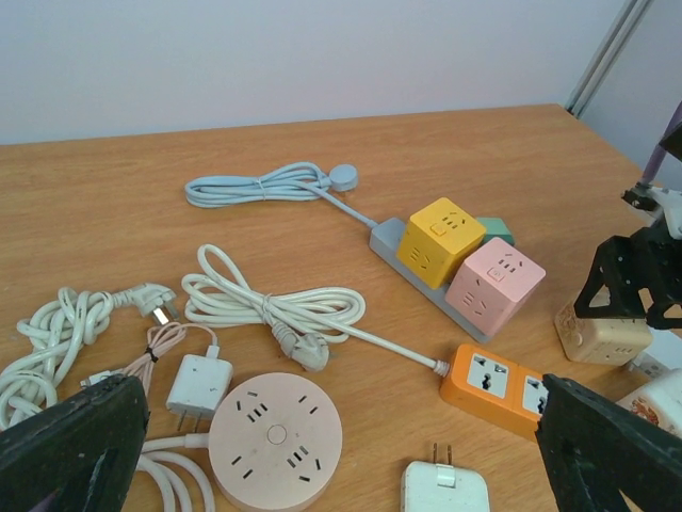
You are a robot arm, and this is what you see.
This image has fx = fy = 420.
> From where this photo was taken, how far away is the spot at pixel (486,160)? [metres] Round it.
0.66 m
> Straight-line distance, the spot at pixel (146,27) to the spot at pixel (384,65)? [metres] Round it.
0.34 m
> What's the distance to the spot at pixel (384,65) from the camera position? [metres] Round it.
0.65 m
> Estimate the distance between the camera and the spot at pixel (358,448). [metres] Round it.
0.34 m
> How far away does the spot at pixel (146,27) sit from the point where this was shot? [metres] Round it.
0.50 m
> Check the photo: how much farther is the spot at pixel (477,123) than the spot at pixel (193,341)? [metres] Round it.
0.36 m
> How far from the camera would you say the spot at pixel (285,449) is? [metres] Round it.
0.31 m
